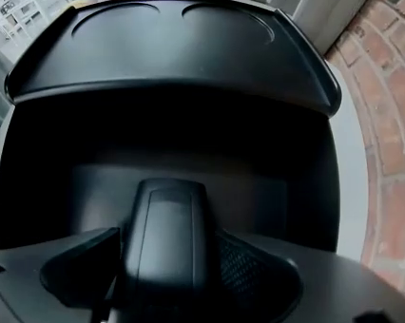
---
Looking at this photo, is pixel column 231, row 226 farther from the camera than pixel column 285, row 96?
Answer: yes
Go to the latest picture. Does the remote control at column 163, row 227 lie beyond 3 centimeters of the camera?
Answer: yes
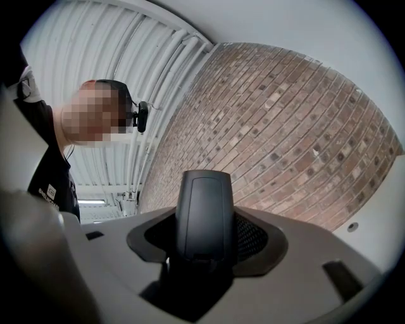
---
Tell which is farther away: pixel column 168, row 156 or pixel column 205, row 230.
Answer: pixel column 168, row 156
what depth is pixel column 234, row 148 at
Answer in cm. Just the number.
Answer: 60.0
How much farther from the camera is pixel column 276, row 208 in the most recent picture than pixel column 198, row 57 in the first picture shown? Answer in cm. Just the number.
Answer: 32.4
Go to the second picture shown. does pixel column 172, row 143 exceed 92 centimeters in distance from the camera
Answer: yes
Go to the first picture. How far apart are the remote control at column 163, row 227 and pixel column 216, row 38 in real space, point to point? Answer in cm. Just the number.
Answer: 13.3
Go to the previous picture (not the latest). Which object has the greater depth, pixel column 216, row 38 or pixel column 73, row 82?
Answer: pixel column 216, row 38
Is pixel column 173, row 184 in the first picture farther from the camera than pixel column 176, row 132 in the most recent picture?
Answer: no
